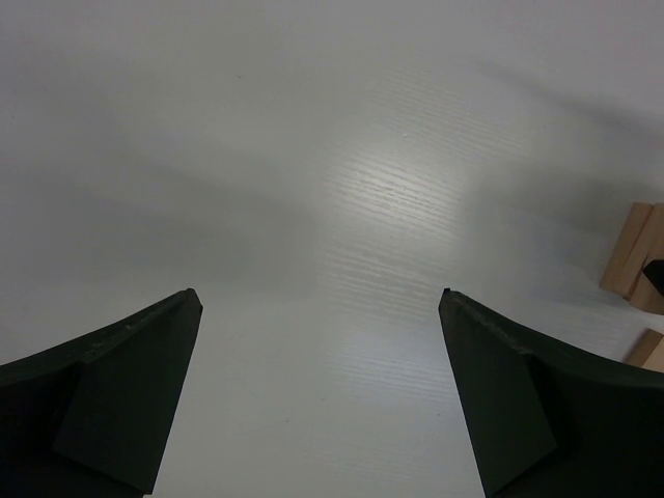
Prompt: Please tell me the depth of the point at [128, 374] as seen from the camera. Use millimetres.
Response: Around 100 mm.

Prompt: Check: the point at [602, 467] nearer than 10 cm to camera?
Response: yes

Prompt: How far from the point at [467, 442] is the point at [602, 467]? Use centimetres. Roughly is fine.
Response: Estimated: 33 cm.

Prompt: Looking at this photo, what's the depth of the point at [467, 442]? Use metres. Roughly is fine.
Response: The depth is 0.35 m.

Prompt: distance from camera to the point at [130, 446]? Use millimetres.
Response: 101 mm from the camera.

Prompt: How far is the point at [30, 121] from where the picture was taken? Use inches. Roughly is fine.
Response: Roughly 10 in.

